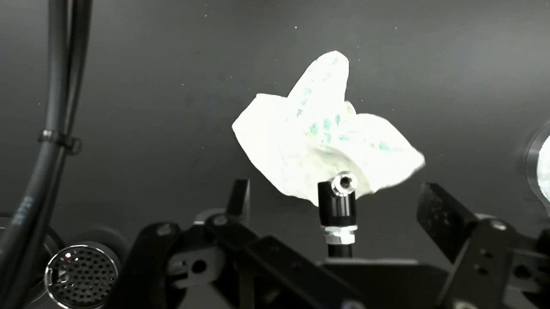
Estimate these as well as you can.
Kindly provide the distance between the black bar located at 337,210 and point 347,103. 23.1 centimeters
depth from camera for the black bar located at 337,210 25.4 centimeters
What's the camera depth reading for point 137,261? 9.2 centimeters
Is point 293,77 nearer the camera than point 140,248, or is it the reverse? point 140,248
